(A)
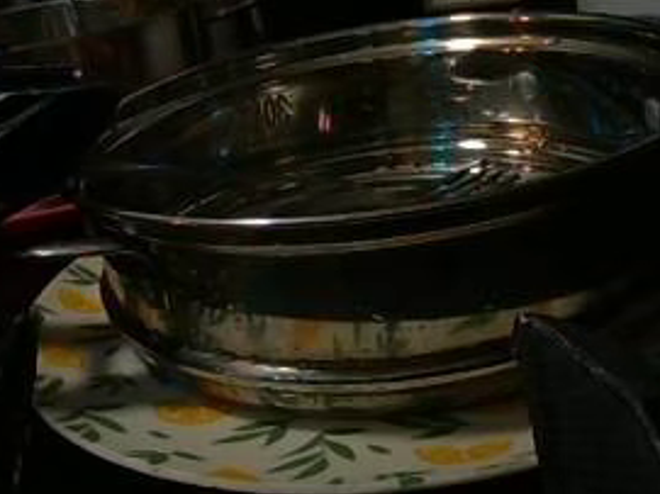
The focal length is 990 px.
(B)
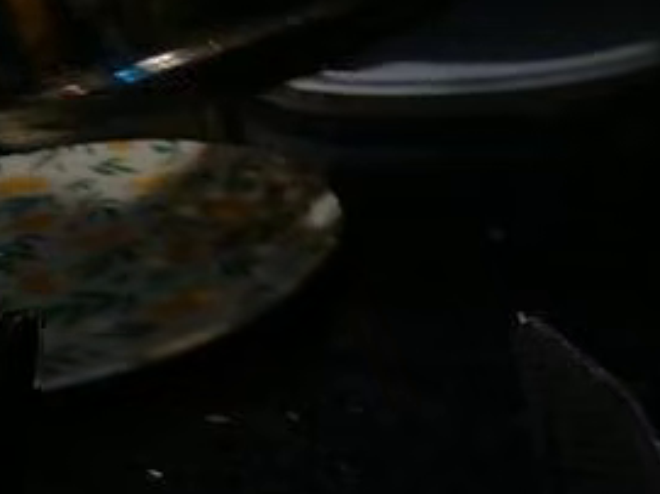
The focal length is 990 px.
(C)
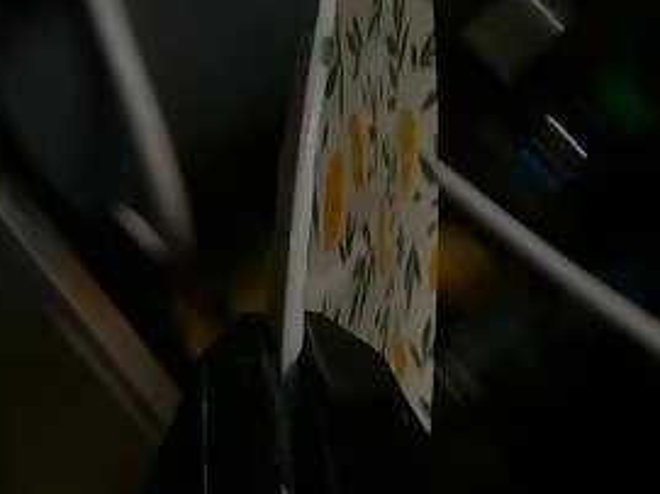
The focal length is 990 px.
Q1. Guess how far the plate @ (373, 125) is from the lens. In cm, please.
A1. 19.4 cm

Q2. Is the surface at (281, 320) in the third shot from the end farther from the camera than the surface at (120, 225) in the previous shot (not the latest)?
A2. No

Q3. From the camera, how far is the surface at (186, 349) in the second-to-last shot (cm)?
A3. 23.2 cm

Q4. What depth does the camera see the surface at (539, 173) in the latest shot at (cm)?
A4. 47.3 cm

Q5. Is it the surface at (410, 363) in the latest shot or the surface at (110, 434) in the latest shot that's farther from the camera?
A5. The surface at (110, 434) in the latest shot

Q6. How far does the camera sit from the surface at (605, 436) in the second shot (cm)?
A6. 9.2 cm

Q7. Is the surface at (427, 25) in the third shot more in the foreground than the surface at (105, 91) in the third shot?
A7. Yes

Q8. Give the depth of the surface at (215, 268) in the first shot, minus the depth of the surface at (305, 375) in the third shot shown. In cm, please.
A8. 11.5 cm

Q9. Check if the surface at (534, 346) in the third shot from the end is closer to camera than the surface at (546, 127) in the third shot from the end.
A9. Yes

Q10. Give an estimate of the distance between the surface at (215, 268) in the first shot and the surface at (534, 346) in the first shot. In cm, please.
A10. 11.3 cm

